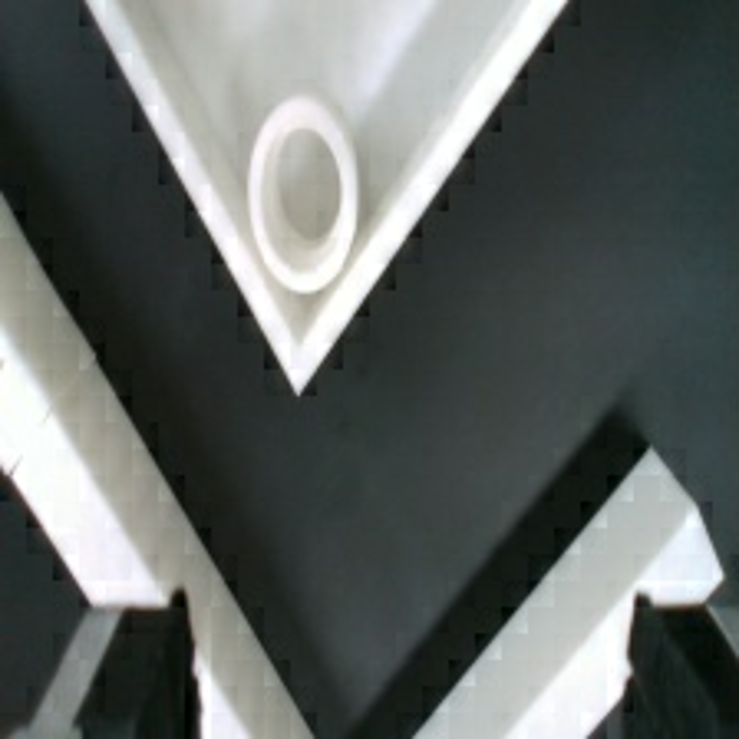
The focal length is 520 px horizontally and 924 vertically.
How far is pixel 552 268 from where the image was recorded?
0.631 ft

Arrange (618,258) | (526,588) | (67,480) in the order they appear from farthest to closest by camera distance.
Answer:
1. (526,588)
2. (618,258)
3. (67,480)

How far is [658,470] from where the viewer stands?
0.657 ft

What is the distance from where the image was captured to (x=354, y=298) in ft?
0.53

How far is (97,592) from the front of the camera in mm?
176

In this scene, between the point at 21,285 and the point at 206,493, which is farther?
the point at 206,493

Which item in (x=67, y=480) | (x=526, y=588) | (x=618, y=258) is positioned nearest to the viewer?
(x=67, y=480)

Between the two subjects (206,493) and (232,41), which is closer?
(232,41)

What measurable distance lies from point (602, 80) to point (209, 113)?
0.444 ft

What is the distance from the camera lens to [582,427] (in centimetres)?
20.3

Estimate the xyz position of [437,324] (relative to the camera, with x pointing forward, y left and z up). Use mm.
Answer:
(194, -23, 8)

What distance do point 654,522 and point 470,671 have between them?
0.08 meters

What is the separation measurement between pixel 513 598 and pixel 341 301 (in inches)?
4.24

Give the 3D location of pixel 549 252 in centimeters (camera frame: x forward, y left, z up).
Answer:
(19.1, -6.4, 2.3)

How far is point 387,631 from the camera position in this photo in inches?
8.45

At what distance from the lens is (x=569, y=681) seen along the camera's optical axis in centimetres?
18.8

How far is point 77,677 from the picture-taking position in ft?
0.22

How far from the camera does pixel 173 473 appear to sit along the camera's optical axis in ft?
0.66

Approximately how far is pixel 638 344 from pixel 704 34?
64 mm

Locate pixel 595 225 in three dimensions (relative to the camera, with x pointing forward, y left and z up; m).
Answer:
(0.190, -0.080, 0.028)

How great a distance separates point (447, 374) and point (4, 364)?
0.15 metres

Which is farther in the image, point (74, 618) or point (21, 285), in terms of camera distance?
point (74, 618)

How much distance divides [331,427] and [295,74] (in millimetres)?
73
